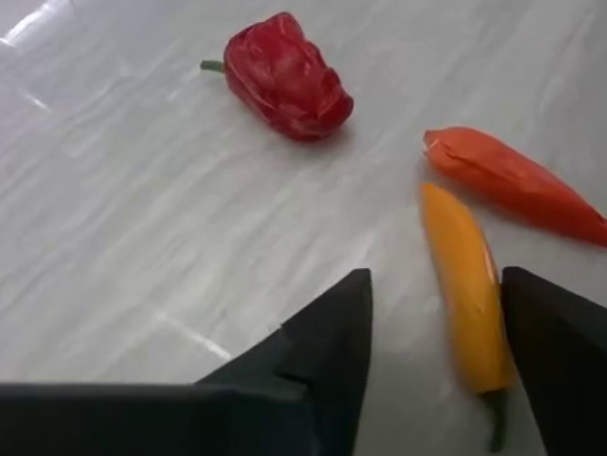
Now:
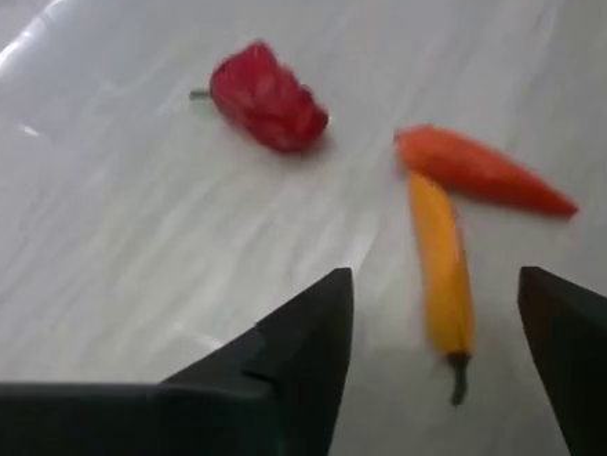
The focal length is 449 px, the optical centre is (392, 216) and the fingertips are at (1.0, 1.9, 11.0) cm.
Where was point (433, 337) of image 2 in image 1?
[459, 369]
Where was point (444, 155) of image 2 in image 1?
[479, 161]
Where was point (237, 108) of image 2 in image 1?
[252, 84]
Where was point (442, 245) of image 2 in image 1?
[468, 263]
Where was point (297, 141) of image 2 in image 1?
[315, 128]
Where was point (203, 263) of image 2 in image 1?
[194, 254]
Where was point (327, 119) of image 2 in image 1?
[352, 107]
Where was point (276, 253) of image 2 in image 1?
[278, 251]
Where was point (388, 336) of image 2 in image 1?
[400, 359]
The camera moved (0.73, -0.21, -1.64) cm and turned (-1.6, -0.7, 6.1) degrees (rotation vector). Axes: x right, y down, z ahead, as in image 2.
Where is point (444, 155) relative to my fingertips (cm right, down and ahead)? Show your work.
Same point in image 1: (479, 161)
Lens distortion: small
Corrected for the turn = (479, 161) rotated by (1.6, 0.7, -6.1) degrees = (478, 139)
Disparity in x = 478 − 444 = 34 px
Pixels from centre = 478 − 392 = 86 px
Depth = (focal length × move right − pixels from centre × move ahead) ÷ disparity = (449 × 0.73 − 86 × (-1.64)) ÷ 34 = (327.77 − (-141.04)) ÷ 34 = 468.81 ÷ 34 = 13.8 cm
Right of the camera = (x − centre x) × depth ÷ focal length = (444 − 392) × 13.8 ÷ 449 = 1.6 cm
Down from the camera = (y − centre y) × depth ÷ focal length = (155 − 216) × 13.8 ÷ 449 = -1.9 cm
Offset = (right, down, depth) − fingertips = (1.6, -1.9, 13.8) − (1.0, 1.9, 11.0) = (0.6, -3.8, 2.8) cm
Between the fingers? no
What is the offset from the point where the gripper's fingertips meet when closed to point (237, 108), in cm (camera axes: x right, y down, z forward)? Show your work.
Same point in image 1: (252, 84)
Lens distortion: small
Corrected for the turn = (252, 84) rotated by (1.6, 0.7, -6.1) degrees = (243, 86)
Disparity in y = 86 − 108 = -22 px
Pixels from centre = 86 − 216 = -130 px
Depth = (focal length × move down − pixels from centre × move ahead) ÷ disparity = (449 × (-0.21) − (-130) × (-1.64)) ÷ (-22) = (-94.29 − 213.2) ÷ (-22) = -307.49 ÷ (-22) = 14.0 cm
Right of the camera = (x − centre x) × depth ÷ focal length = (237 − 392) × 14.0 ÷ 449 = -4.8 cm
Down from the camera = (y − centre y) × depth ÷ focal length = (108 − 216) × 14.0 ÷ 449 = -3.4 cm
Offset = (right, down, depth) − fingertips = (-4.8, -3.4, 14.0) − (1.0, 1.9, 11.0) = (-5.8, -5.3, 3.0) cm
Between the fingers? no
